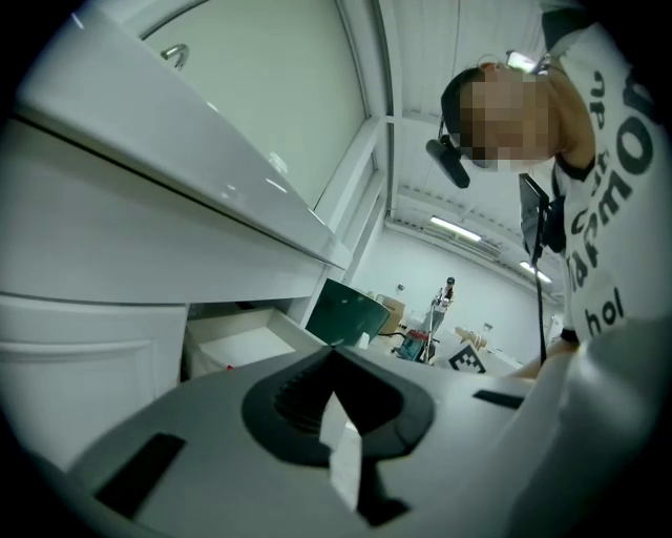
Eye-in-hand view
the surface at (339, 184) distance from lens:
1.36 meters.
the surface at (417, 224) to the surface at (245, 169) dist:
4.37 meters.
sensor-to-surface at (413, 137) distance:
1.63 meters.
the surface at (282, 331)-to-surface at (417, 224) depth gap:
3.34 meters.
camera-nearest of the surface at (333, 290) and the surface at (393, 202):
The surface at (333, 290).
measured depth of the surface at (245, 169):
0.09 meters.
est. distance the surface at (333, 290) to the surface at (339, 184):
1.04 meters.
